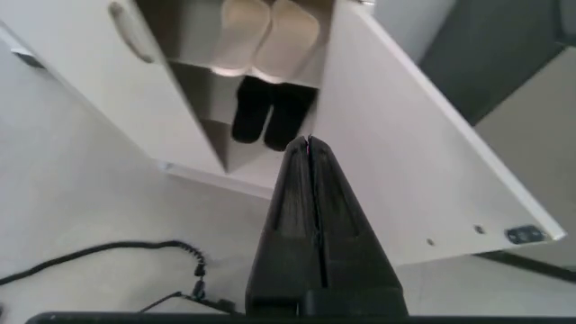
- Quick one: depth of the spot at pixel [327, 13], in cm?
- About 58.3 cm.
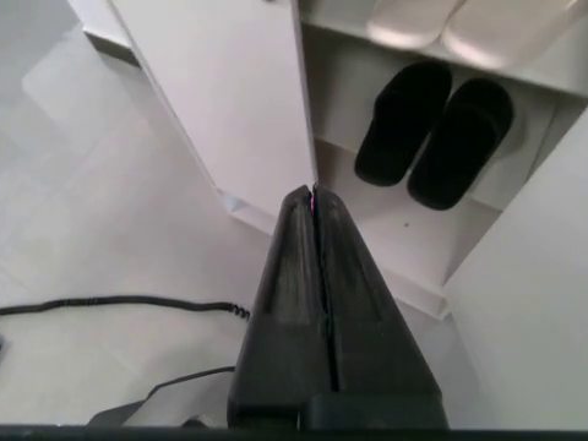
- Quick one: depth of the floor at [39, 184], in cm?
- About 111.8 cm.
